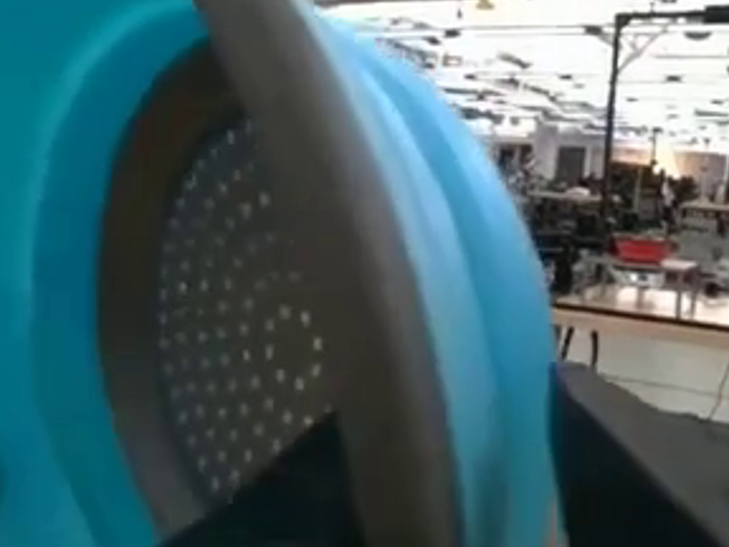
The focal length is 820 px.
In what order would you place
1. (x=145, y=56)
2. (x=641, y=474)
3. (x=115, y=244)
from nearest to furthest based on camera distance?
(x=641, y=474) < (x=145, y=56) < (x=115, y=244)

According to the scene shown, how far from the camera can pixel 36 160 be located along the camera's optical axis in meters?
0.197

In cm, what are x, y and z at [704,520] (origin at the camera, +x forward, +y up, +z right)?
(6.3, -1.9, 2.6)

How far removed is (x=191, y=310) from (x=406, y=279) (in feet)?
0.403

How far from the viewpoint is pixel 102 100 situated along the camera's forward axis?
18.9cm

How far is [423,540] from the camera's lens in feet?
0.239

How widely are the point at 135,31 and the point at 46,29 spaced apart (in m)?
0.020

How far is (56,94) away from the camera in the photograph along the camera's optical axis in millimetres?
189

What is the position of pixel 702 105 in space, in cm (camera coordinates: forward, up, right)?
(389.3, 81.8, 164.3)

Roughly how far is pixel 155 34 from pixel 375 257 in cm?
11.9

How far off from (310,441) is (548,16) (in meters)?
4.671

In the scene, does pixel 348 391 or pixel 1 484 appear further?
pixel 1 484

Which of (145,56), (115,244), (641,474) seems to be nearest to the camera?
(641,474)

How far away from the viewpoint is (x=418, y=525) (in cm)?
7.3

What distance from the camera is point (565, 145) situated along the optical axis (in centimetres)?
430.3

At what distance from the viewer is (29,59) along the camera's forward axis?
183mm

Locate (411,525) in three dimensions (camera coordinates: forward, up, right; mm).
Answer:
(73, -22, 4)

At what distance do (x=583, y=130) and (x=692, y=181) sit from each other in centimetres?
76.1

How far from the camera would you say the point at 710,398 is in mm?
3126

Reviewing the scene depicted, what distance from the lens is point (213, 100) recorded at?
178 mm

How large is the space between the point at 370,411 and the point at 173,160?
129 millimetres

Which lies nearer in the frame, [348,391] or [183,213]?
[348,391]
